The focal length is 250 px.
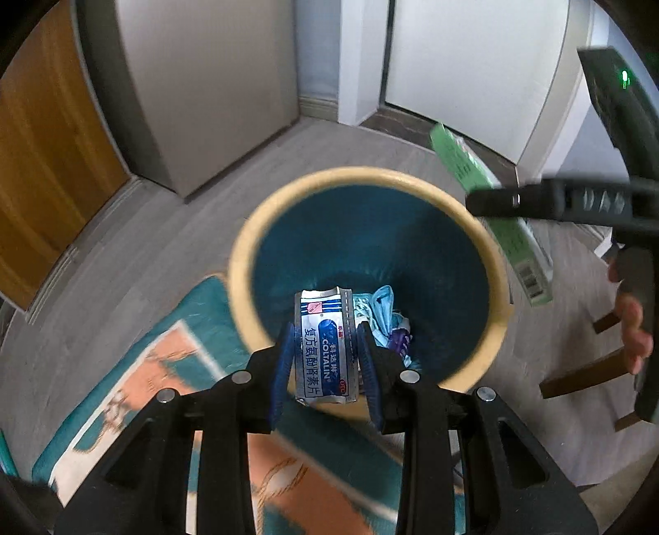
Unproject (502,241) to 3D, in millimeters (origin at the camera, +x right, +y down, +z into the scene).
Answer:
(109, -17, 129)

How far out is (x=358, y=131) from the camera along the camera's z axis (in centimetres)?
84.3

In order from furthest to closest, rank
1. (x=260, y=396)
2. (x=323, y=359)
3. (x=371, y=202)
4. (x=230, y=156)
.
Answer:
(x=230, y=156)
(x=371, y=202)
(x=323, y=359)
(x=260, y=396)

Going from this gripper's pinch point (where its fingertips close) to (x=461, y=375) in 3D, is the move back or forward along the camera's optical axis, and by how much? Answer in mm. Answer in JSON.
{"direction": "forward", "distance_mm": 26}

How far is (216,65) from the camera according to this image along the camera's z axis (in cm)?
43.8

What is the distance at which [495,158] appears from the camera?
0.813 metres

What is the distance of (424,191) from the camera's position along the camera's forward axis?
0.268 meters

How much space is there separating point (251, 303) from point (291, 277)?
0.445 ft

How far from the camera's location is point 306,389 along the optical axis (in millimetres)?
107

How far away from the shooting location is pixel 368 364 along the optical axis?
0.086 m

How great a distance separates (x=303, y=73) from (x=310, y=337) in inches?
40.09

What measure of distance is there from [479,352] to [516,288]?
0.473 m

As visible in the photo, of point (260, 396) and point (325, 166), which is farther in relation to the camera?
point (325, 166)

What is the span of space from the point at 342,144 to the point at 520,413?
91.2 cm

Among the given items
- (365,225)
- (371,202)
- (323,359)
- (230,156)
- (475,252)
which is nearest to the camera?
(323,359)

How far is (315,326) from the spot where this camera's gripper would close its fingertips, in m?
0.016

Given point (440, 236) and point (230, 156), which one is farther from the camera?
point (230, 156)

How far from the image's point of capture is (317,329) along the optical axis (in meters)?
0.117

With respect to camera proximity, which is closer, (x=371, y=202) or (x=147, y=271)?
(x=371, y=202)

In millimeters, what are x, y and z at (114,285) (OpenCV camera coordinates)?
(-553, 40, 492)

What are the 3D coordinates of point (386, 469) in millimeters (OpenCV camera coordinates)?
(46, 151, 144)

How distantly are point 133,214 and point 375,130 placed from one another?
0.913 metres

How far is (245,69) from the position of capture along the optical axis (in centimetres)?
51.8

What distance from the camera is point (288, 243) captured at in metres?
0.284

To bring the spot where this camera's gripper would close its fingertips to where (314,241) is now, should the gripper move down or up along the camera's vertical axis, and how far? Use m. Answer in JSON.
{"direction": "up", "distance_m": 0.071}

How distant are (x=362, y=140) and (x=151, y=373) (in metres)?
0.879

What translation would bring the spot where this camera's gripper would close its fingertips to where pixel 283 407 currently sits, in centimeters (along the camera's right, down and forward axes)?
(-3.1, 6.8, 3.8)
